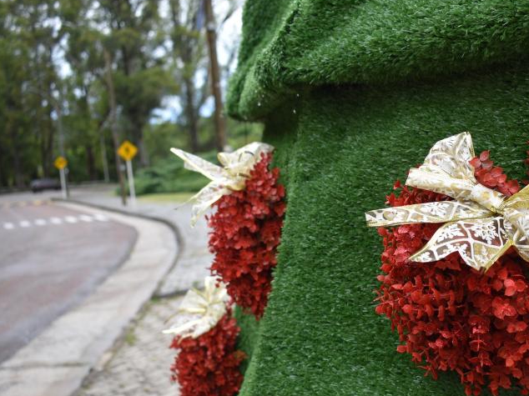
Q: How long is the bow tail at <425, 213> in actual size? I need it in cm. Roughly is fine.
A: Approx. 12 cm.
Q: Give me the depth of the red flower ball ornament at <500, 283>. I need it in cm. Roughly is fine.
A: Approx. 88 cm.
